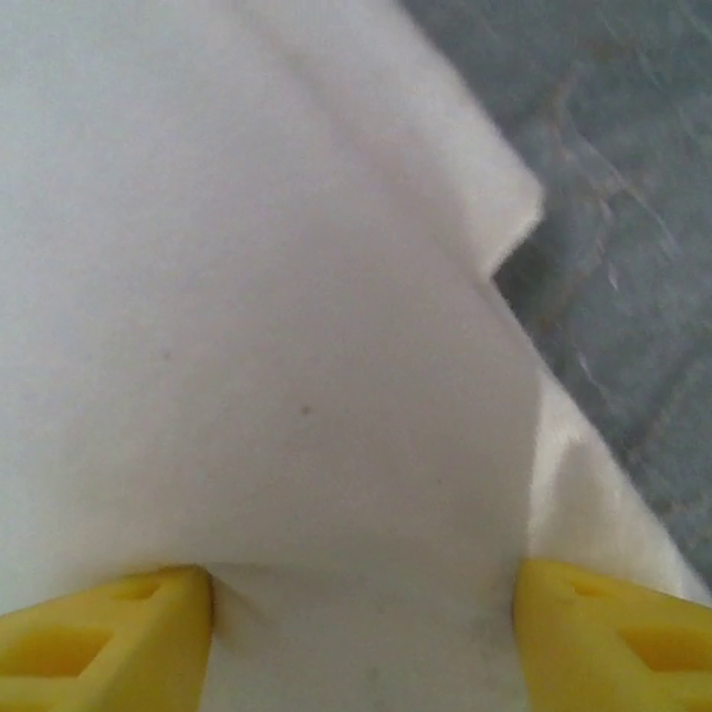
> Determine if the white cloth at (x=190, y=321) is positioned left of the end effector.
a: Yes
b: No
a
> How much up or down, in tool terms, separates the jaws' aim from the white cloth?
a: 0.04 meters up
b: 0.04 meters down
a
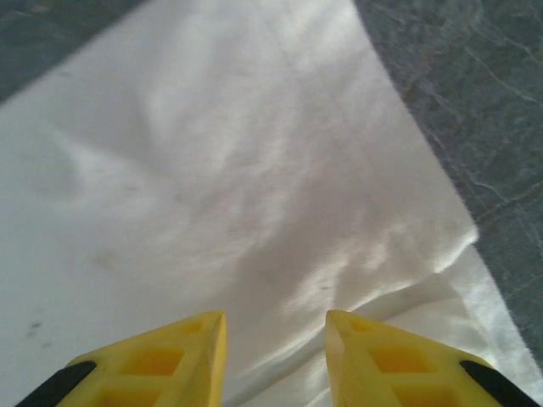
> Determine if the white cloth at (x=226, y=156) is positioned left of the end effector.
a: No
b: Yes
b
> How much up or down, in tool terms, separates the jaws' aim from the white cloth?
a: 0.04 meters up
b: 0.04 meters down
a
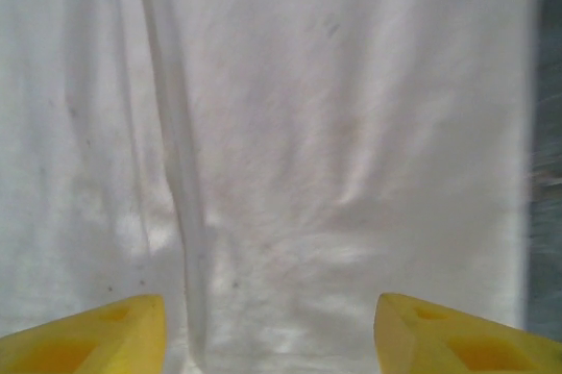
> How much up or down, in tool terms, separates the jaws' aim from the white cloth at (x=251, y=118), in m?
0.02 meters up
